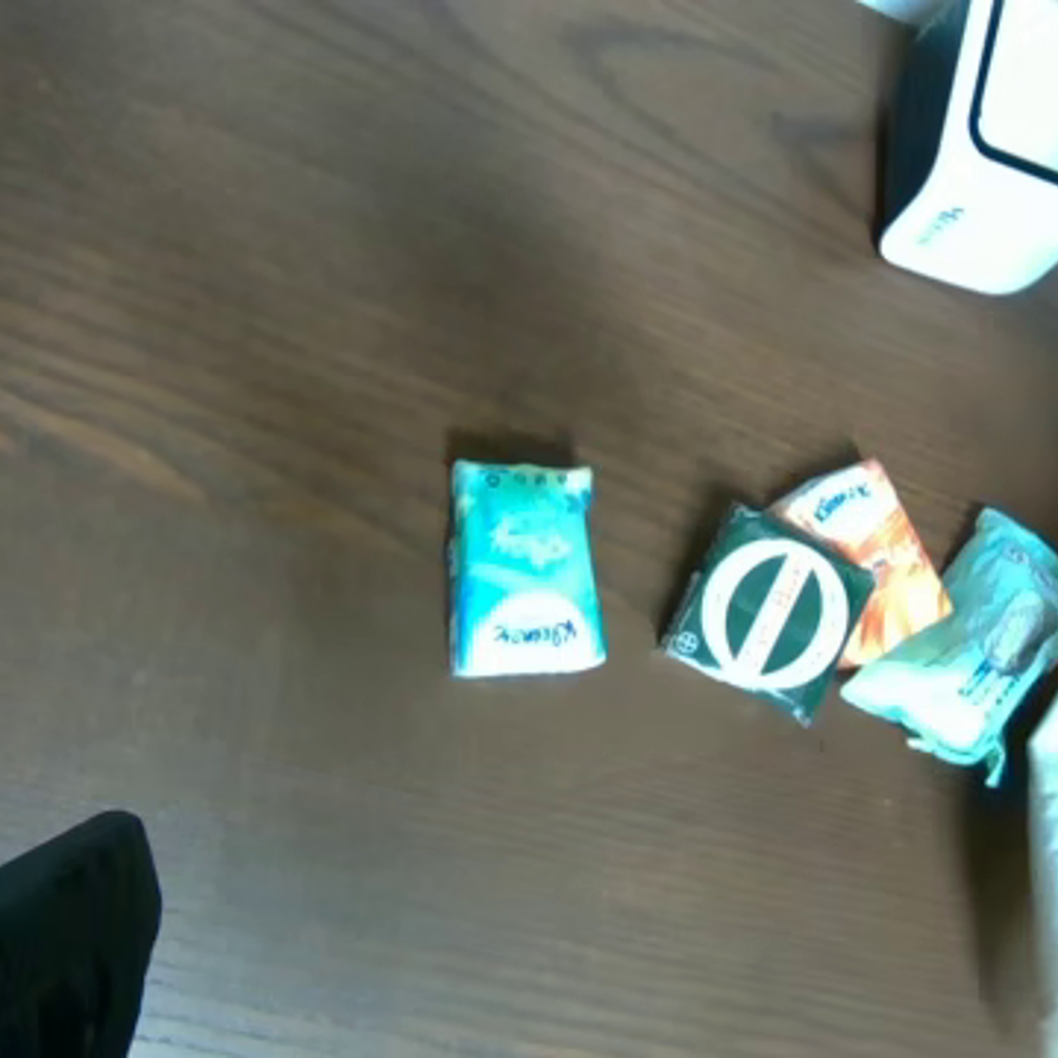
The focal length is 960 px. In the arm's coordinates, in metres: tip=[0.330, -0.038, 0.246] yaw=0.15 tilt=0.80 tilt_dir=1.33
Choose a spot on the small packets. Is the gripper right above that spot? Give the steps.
Small packets: at (780, 601)
Going straight down, the gripper lands at: (331, 812)
Gap right in the picture: about 0.151 m
Gap up in the picture: about 0.078 m
Picture right, in the arm's axes = (cos(yaw), sin(yaw)) = (cos(0.15), sin(0.15)) = (0.989, 0.149)
Picture up, in the arm's axes = (-sin(yaw), cos(yaw)) = (-0.149, 0.989)
Move = gap right * picture right + gap up * picture up = 0.151 * (0.989, 0.149) + 0.078 * (-0.149, 0.989) = (0.138, 0.100) m
New position = tip + move = (0.330, -0.038) + (0.138, 0.100) = (0.468, 0.062) m
Distance to move = sqrt(0.138^2 + 0.100^2) = 0.170 m
Lined up (within 0.02 m)? 0.170 >= 0.02, so no
